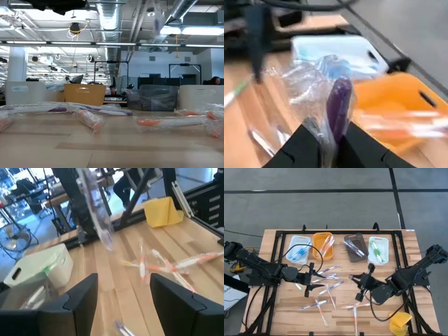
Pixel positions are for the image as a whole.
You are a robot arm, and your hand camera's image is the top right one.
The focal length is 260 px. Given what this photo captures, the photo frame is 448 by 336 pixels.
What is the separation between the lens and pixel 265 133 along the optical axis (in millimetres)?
474

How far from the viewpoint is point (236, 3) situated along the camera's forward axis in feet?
0.859

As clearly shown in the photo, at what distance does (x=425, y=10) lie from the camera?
3.527 metres

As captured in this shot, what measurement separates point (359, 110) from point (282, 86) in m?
0.179

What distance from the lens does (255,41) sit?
0.822 ft

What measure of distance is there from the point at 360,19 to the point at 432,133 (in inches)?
102.42

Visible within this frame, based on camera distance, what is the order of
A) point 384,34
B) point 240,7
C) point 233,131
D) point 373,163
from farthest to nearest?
1. point 384,34
2. point 233,131
3. point 240,7
4. point 373,163

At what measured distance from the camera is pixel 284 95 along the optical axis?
565mm

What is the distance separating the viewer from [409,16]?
330.5 centimetres

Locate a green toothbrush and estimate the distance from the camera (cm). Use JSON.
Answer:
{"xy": [229, 101], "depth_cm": 50.8}

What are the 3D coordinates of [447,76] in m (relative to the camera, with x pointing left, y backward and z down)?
(-0.969, -2.433, -0.071)

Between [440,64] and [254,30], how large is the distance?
2542 millimetres

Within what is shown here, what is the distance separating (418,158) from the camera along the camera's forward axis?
52.2 centimetres

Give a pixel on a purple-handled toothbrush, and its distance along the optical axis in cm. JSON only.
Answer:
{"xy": [337, 108], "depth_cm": 9.2}

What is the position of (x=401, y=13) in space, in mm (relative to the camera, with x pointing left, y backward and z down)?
(-789, -3303, -853)

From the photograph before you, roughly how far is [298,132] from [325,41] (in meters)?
0.548

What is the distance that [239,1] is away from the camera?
26.4 centimetres

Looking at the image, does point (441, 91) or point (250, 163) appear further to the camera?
point (441, 91)

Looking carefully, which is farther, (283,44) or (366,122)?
(283,44)
